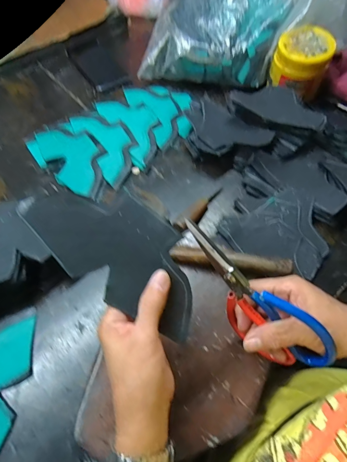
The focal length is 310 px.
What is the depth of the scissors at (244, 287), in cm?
29.3
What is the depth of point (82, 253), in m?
0.277
